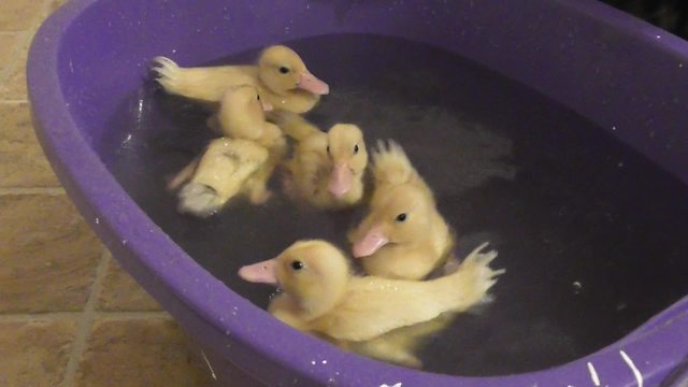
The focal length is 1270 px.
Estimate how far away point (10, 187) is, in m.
1.03
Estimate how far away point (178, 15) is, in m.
0.97
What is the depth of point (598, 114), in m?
0.95
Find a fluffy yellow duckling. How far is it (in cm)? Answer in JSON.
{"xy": [368, 298], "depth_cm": 77.8}
